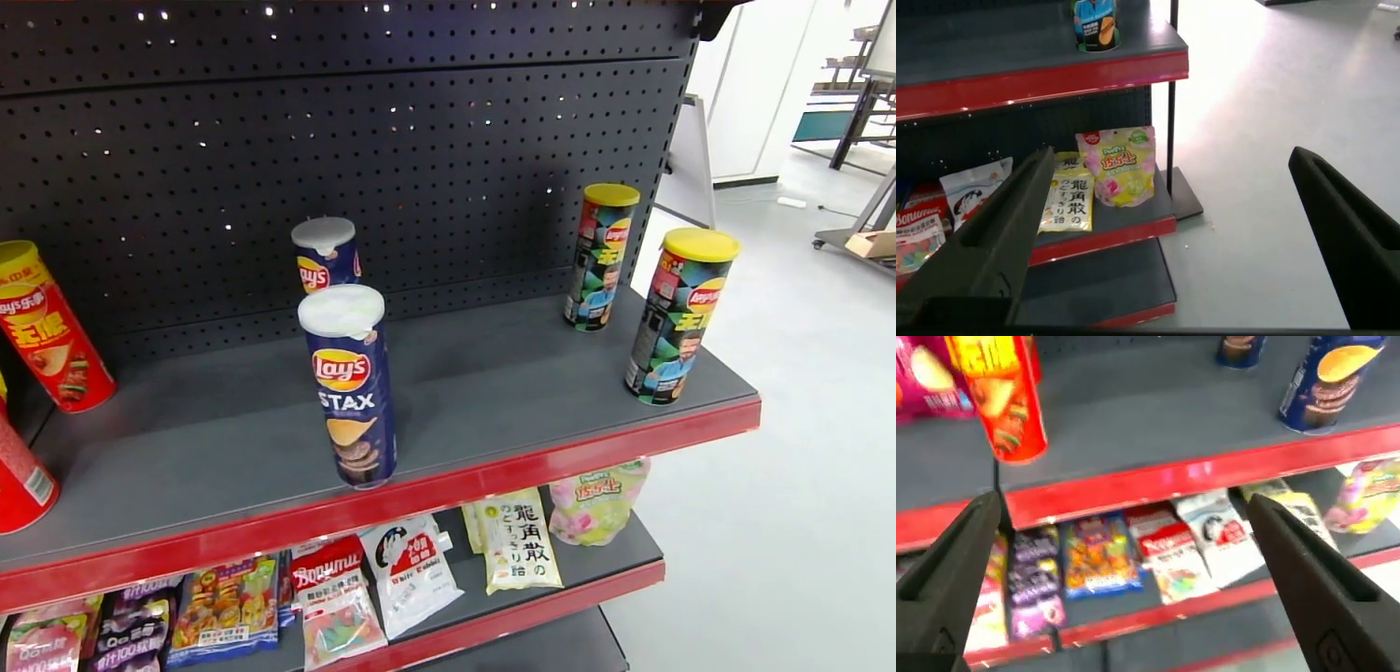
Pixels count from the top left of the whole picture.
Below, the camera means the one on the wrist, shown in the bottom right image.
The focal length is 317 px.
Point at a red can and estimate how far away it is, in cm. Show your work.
Position in the image: (1000, 395)
Opposite edges: (974, 402), (1036, 385)
Size in the image = sqrt((1036 - 974)^2 + (402 - 385)^2) = 64 px
Real size ≈ 6.2 cm
Depth = focal length * real size / size in the image = 317 * 6.2 / 64 = 30.7 cm
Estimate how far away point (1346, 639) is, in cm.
7.8
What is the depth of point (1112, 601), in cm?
67.0
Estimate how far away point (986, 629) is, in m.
0.633
